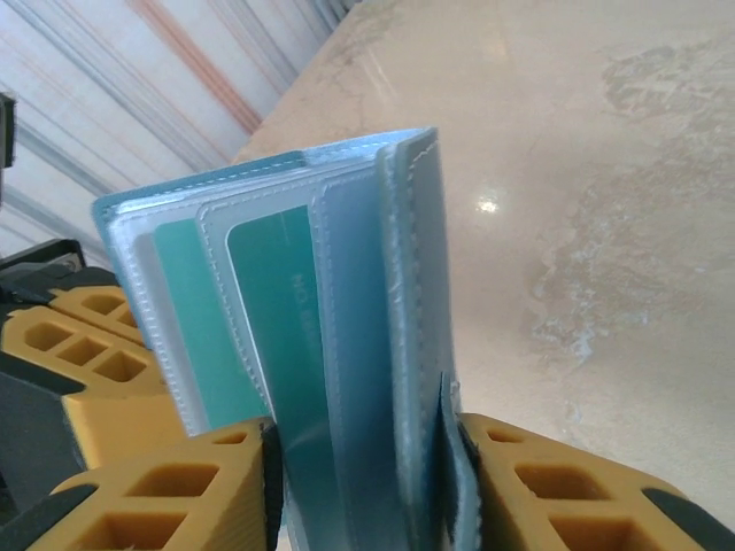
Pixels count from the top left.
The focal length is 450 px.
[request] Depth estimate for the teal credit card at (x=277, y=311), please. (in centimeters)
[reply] About 8.4 centimeters from the camera.
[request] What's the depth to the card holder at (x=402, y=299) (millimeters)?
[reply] Estimated at 73 millimeters.
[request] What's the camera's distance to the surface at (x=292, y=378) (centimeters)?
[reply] Depth: 8.7 centimeters.
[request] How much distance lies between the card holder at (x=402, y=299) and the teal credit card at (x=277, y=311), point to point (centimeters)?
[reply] They're about 2.5 centimeters apart.
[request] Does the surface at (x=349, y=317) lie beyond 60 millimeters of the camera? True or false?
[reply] true
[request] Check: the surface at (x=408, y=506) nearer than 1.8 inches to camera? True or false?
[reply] false
